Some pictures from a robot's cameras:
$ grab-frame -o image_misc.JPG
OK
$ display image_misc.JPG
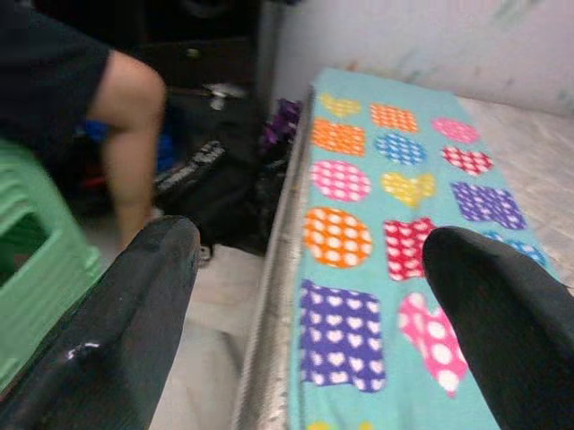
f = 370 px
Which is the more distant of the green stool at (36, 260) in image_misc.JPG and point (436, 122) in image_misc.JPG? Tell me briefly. The more distant is point (436, 122) in image_misc.JPG.
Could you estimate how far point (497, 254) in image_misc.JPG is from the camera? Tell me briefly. Roughly 7.7 cm.
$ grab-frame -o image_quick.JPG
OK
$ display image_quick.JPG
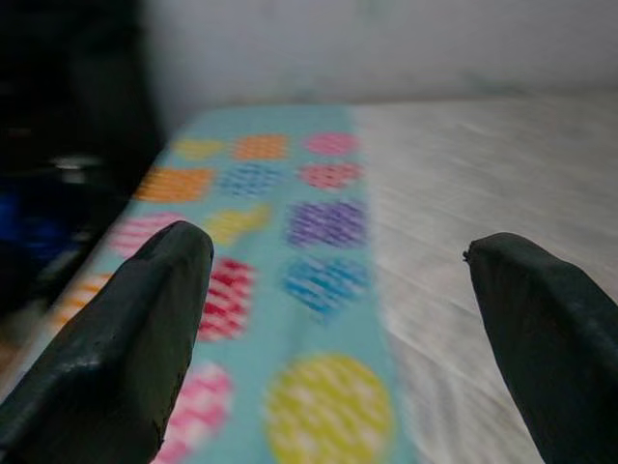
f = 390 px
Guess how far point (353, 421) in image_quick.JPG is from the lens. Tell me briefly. It's about 39.7 cm away.
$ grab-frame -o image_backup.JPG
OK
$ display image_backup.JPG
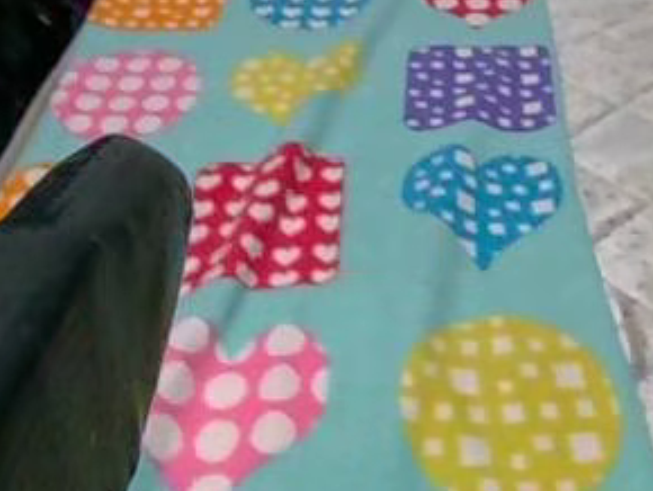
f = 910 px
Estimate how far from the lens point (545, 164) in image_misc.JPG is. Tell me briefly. Point (545, 164) in image_misc.JPG sits about 96.3 cm away.
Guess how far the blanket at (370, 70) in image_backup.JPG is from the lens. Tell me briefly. The depth is 82.8 cm.
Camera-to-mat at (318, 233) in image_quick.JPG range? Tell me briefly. 66.3 cm.
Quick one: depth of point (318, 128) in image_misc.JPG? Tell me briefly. 89.3 cm or so.
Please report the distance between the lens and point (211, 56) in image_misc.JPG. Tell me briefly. It's roughly 93.3 cm from the lens.
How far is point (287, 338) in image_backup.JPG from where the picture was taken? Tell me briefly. 59.9 cm from the camera.
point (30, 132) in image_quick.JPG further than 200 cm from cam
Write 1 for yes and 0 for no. 0
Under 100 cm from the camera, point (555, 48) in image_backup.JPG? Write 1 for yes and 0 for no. 1
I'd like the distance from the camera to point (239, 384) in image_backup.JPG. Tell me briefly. Maybe 57.5 cm.
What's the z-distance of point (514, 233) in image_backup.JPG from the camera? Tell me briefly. Depth: 65.9 cm.
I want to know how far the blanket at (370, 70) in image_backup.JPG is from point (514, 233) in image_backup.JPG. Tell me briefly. Estimated: 24.7 cm.
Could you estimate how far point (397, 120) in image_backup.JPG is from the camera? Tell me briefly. Looks like 76.9 cm.
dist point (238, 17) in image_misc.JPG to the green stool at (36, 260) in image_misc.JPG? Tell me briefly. ~68.2 cm
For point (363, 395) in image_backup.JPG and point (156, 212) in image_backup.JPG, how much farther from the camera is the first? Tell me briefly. Around 47.0 cm deeper.
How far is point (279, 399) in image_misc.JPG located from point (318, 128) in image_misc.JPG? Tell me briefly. I'd say 64.7 cm.
